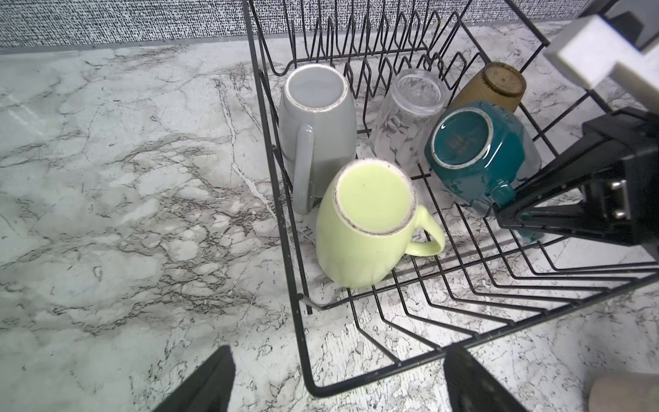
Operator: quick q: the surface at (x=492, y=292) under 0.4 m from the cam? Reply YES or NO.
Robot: YES
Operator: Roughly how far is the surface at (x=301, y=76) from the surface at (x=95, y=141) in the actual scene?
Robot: 292 mm
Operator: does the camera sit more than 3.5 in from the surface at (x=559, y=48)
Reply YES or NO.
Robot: YES
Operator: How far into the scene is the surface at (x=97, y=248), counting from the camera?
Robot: 262 mm
